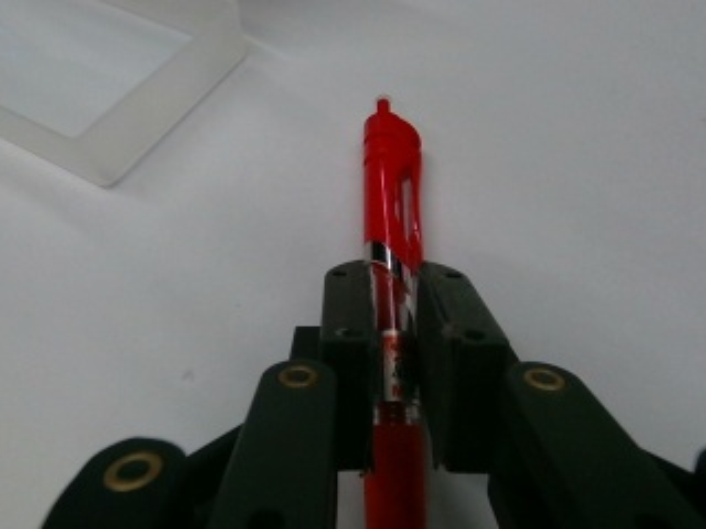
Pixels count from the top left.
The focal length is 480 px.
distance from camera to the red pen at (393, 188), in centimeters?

About 10.3 cm from the camera.

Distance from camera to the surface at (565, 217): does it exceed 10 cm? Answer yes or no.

yes

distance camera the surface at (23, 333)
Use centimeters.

That's 11.4 cm.

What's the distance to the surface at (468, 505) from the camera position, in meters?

Close to 0.084 m.

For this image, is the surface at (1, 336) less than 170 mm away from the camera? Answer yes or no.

yes

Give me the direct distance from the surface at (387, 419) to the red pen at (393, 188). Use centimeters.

Around 4.8 cm.

